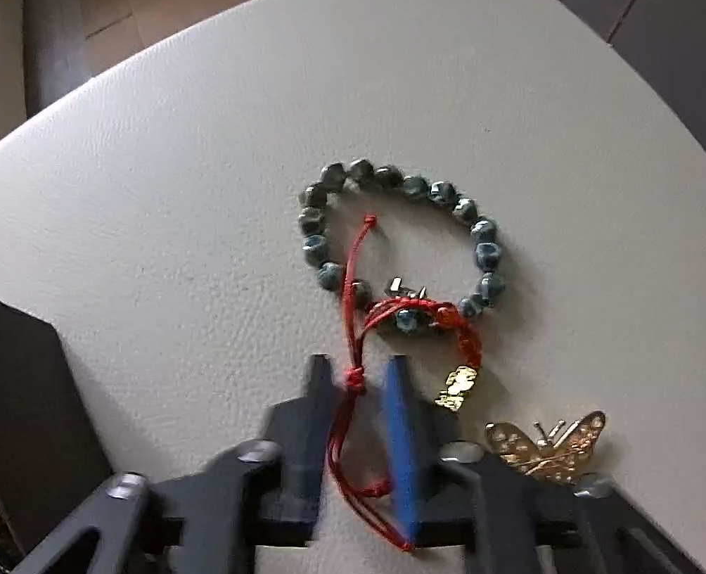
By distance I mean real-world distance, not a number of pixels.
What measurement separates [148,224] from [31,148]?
0.266 ft

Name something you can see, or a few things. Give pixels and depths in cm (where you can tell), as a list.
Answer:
- white table (212,160): 14.4 cm
- gold charm (457,387): 11.8 cm
- red cord bracelet (353,387)
- gold butterfly brooch (550,442): 11.6 cm
- blue-green bead bracelet (398,238)

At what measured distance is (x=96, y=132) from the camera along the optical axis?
14.7 centimetres

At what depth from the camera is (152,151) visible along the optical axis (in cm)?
14.5

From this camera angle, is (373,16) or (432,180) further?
(373,16)

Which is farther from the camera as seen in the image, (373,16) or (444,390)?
(373,16)

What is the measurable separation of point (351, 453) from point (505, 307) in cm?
6.5

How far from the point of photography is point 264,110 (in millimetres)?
150

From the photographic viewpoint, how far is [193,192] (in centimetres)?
14.0

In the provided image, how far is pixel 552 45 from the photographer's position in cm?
16.4

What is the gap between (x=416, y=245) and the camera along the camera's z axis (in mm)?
137

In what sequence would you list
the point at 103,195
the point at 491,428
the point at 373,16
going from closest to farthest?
the point at 491,428 → the point at 103,195 → the point at 373,16

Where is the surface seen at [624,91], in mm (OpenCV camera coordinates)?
(127, -88, 158)

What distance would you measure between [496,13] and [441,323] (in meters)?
0.154

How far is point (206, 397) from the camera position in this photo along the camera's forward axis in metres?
0.122

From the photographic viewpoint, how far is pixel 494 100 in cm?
15.4

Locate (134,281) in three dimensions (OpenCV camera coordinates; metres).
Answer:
(-0.072, -0.001, 0.131)

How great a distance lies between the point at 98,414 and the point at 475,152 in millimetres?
157
